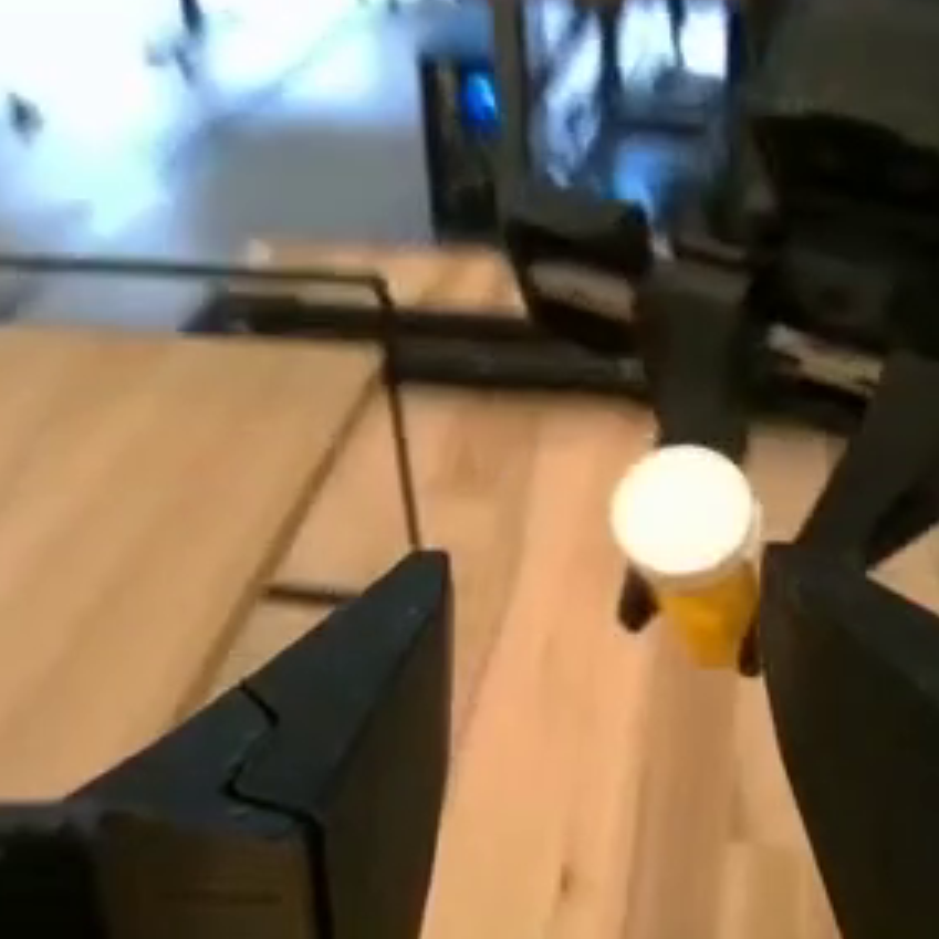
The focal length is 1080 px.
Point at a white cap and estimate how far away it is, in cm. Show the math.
Pixel: (681, 496)
Opposite edges: (618, 545), (746, 482)
Size in the image = sqrt((746 - 618)**2 + (545 - 482)**2) = 143 px
Actual size ~ 2.6 cm
Distance = focal length * actual size / size in the image = 1080 * 2.6 / 143 = 19.6 cm
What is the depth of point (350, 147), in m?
3.25
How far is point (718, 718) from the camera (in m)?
0.46
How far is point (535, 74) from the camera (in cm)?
203.4
